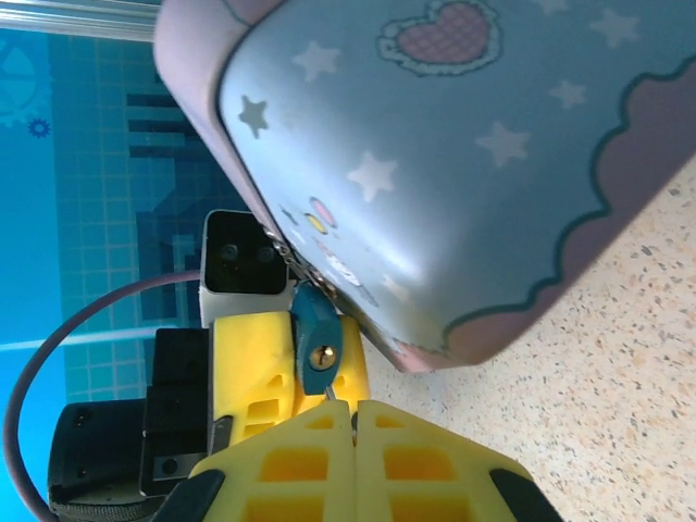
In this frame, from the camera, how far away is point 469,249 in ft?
0.190

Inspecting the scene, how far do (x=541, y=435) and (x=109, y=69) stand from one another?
0.776 metres

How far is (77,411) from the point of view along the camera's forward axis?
0.230 metres

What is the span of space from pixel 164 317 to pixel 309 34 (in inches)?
27.07

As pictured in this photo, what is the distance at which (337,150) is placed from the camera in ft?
0.209

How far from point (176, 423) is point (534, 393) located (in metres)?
0.199

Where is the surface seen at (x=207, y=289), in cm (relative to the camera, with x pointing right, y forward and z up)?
(-7.1, 21.3, -1.2)

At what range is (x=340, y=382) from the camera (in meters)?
0.135

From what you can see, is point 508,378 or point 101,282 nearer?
point 508,378

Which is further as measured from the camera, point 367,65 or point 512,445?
point 512,445

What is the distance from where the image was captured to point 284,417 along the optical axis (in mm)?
139

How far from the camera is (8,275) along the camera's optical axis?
61.6cm

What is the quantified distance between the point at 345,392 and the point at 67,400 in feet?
2.188

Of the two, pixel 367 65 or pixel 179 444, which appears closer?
pixel 367 65

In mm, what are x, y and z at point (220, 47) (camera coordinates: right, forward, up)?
(-21, 69, 36)

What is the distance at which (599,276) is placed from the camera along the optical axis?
0.675ft

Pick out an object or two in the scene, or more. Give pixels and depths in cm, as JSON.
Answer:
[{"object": "bench", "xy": [631, 359], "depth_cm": 19.2}]

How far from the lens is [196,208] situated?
0.703 metres
